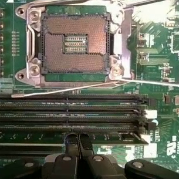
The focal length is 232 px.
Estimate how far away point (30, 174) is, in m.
0.094
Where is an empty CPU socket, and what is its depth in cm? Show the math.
Location: (75, 40)
Edges: (41, 43), (108, 43)
Size in pixels = 108 - 41 = 67 px
True size ≈ 5.7 cm
Distance from the camera = focal length × true size / size in pixels = 232 × 5.7 / 67 = 19.7 cm
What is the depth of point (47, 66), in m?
0.200
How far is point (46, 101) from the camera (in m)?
0.201
